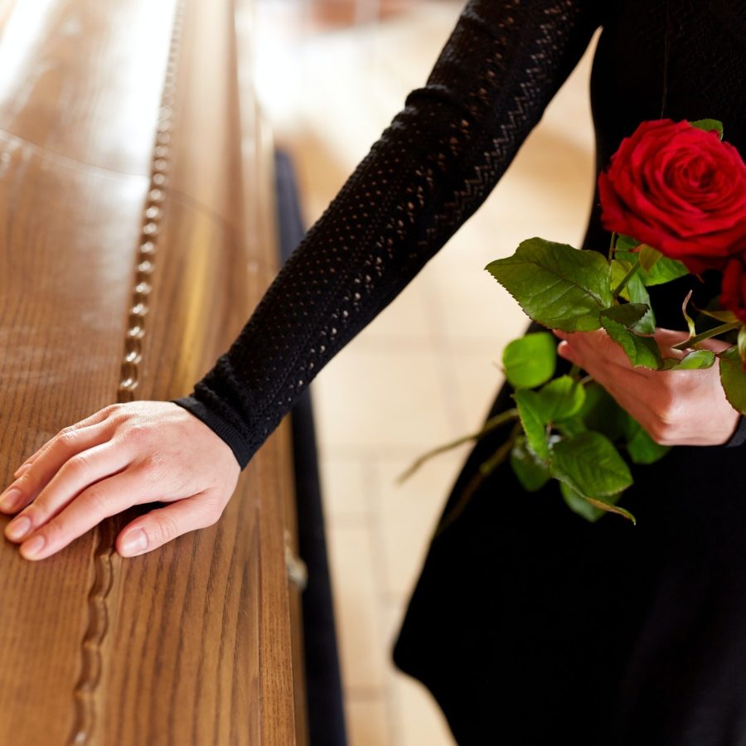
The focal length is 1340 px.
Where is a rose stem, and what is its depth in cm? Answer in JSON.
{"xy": [460, 441], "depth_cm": 124.4}
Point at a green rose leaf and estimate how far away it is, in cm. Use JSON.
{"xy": [557, 284], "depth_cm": 92.1}
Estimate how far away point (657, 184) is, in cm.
80.8
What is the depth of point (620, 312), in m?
0.908
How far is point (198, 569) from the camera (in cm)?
94.6
